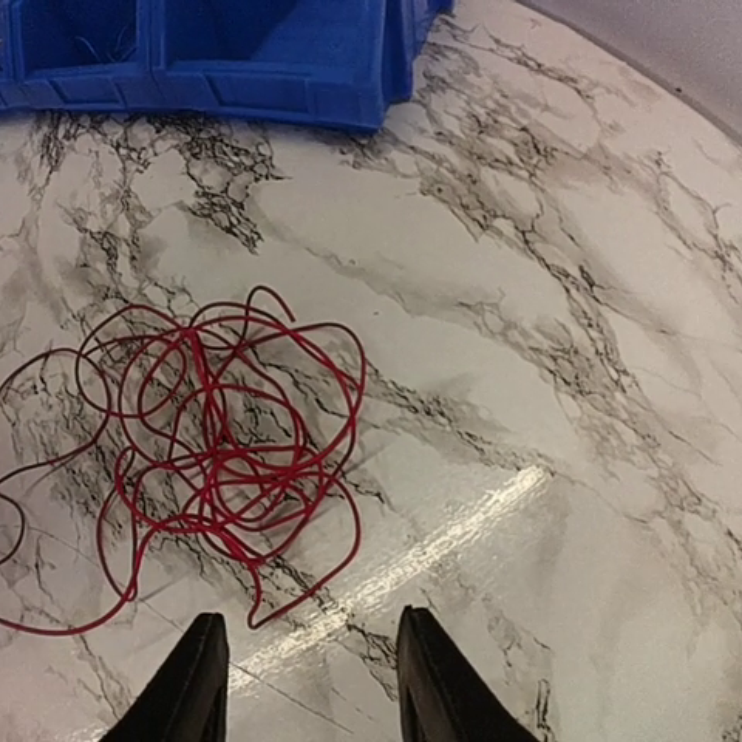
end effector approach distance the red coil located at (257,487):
0.125 meters
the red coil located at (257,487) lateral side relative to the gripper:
left
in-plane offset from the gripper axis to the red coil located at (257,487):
left: 0.023 meters; down: 0.063 meters
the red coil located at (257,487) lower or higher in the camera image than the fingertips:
higher
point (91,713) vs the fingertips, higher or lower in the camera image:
lower
